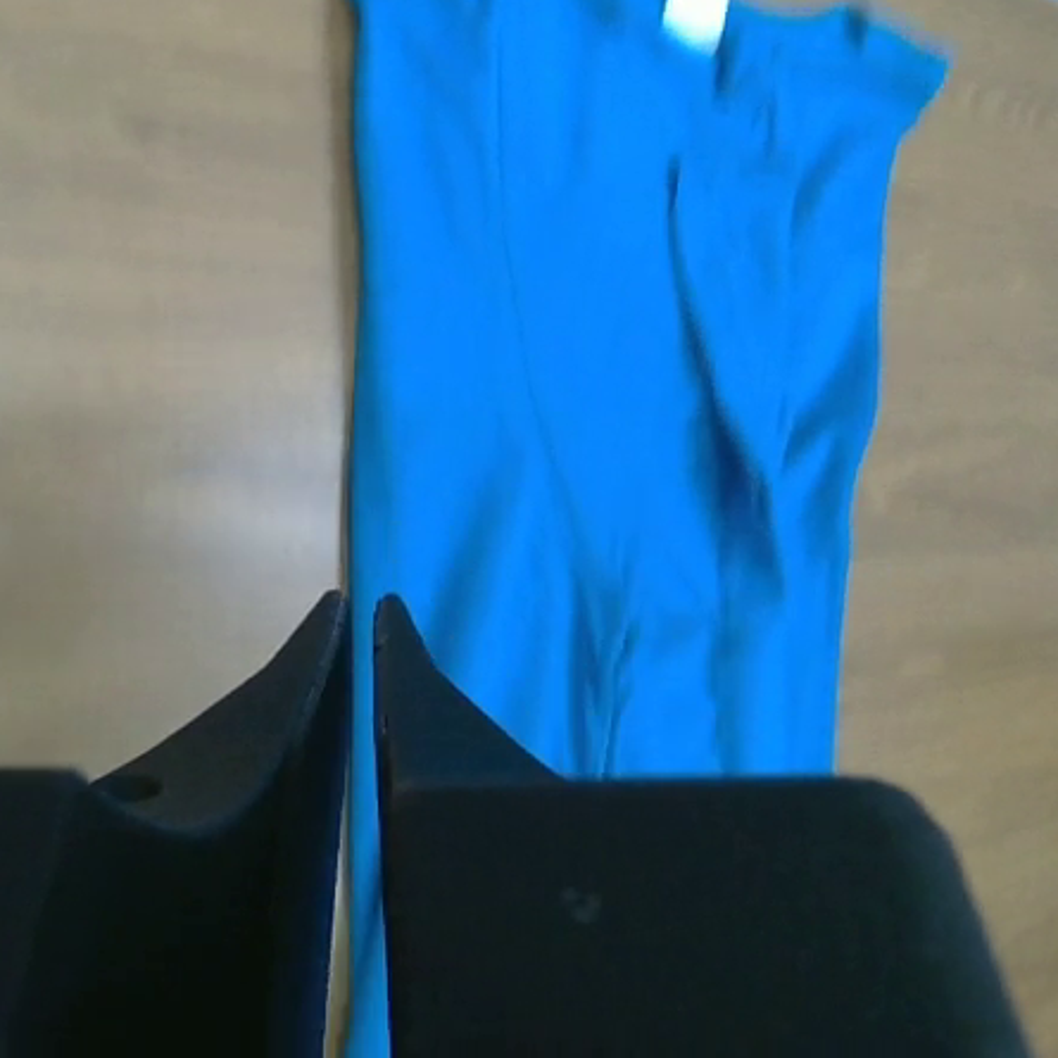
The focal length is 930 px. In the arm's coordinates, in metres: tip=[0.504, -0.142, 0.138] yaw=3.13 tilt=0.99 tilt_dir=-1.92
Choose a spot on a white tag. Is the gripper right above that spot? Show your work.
White tag: at (695, 10)
Going straight down, the gripper lands at: (187, 580)
Offset right in the image ≈ 0.176 m
Offset up in the image ≈ 0.196 m
Image right, in the arm's axes = (cos(yaw), sin(yaw)) = (cos(3.13), sin(3.13)) = (-1.000, 0.012)
Image up, in the arm's axes = (-sin(yaw), cos(yaw)) = (-0.012, -1.000)
Move = offset right × image right + offset up × image up = 0.176 × (-1.000, 0.012) + 0.196 × (-0.012, -1.000) = (-0.178, -0.194) m
Target = tip + move = (0.504, -0.142) + (-0.178, -0.194) = (0.326, -0.336) m
Length of the move = √((-0.178)² + (-0.194)²) = 0.263 m
Lined up (within 0.02 m)? 0.263 ≥ 0.02, so no
